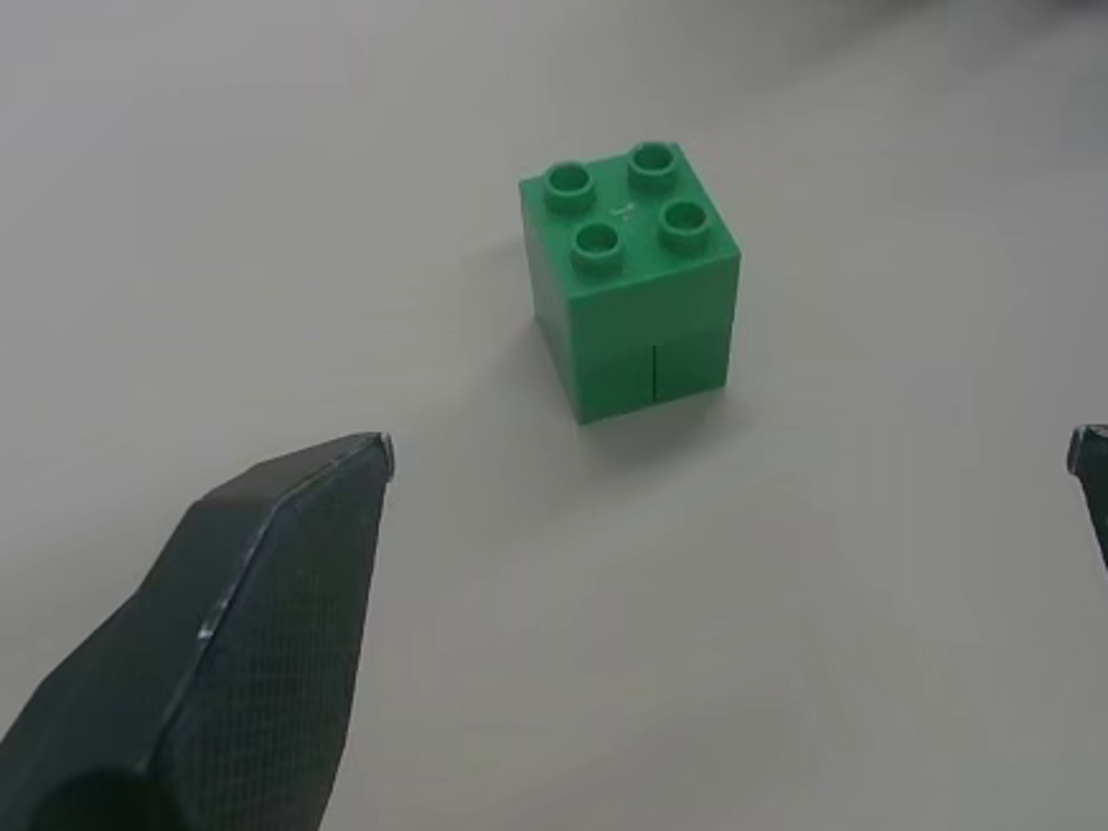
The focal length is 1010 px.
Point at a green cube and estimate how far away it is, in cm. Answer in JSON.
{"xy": [626, 275], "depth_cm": 16.6}
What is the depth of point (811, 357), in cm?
19.6
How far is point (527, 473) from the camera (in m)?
0.182
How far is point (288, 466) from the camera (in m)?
0.091
